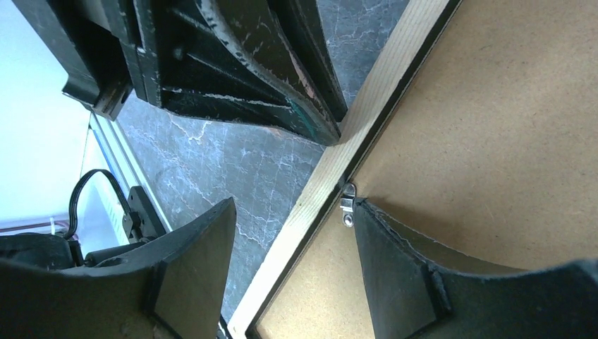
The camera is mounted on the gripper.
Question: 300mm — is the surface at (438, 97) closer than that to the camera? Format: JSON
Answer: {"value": true}

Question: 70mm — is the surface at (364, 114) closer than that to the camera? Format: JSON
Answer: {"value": false}

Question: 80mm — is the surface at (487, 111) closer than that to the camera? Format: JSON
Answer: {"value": false}

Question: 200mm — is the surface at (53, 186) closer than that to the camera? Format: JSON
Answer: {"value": false}

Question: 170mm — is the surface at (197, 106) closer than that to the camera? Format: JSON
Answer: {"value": true}

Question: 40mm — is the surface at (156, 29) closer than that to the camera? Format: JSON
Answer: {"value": false}

